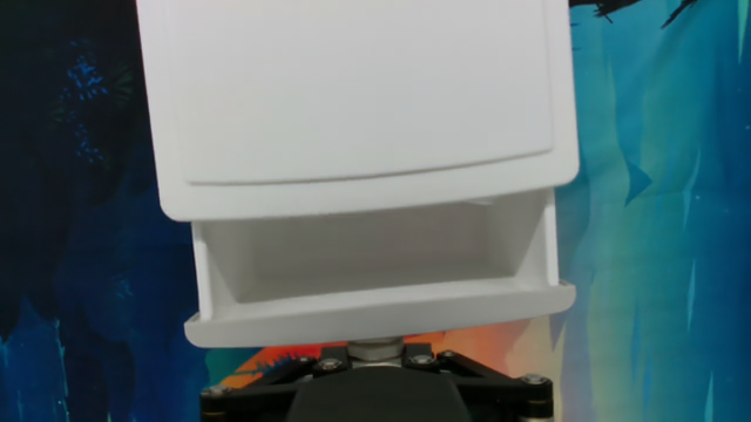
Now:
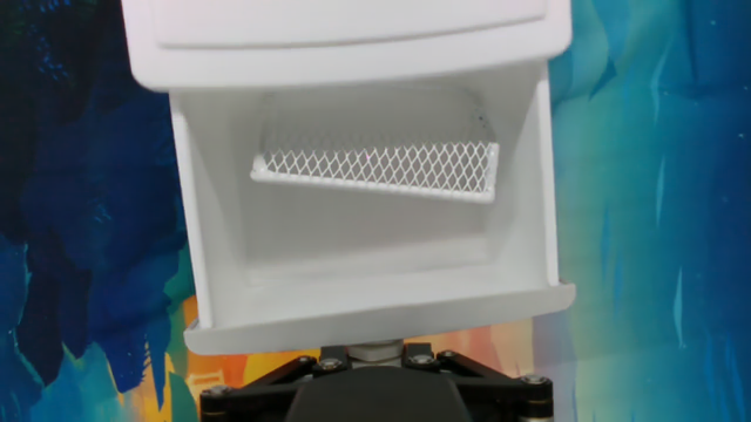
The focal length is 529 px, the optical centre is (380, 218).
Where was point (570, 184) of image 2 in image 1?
[602, 286]
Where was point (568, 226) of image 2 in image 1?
[599, 327]
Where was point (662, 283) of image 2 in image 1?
[692, 386]
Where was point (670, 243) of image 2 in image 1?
[701, 346]
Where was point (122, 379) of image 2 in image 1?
out of view
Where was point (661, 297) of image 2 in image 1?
[691, 400]
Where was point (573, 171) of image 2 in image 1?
[604, 273]
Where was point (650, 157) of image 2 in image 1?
[682, 262]
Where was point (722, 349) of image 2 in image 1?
out of view
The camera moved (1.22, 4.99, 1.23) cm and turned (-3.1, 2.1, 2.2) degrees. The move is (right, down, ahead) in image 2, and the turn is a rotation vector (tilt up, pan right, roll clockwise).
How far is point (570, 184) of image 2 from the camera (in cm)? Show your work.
In image 1: (602, 286)
Lens distortion: small
Without the rotation = (602, 286) rotated by (3.1, -2.1, -2.2) degrees = (580, 248)
Disparity in y = 248 - 184 = 64 px
Pixels from centre = 248 - 218 = 30 px
Depth = (focal length * move down - pixels from centre * move ahead) / disparity = (529 * 4.99 - 30 * 1.23) / 64 = (2639.71 - 36.9) / 64 = 2602.81 / 64 = 40.7 cm
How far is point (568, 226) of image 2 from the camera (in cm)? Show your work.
In image 1: (599, 327)
Lens distortion: small
Without the rotation = (599, 327) rotated by (3.1, -2.1, -2.2) degrees = (578, 288)
Disparity in y = 288 - 226 = 62 px
Pixels from centre = 288 - 218 = 70 px
Depth = (focal length * move down - pixels from centre * move ahead) / disparity = (529 * 4.99 - 70 * 1.23) / 62 = (2639.71 - 86.1) / 62 = 2553.61 / 62 = 41.2 cm
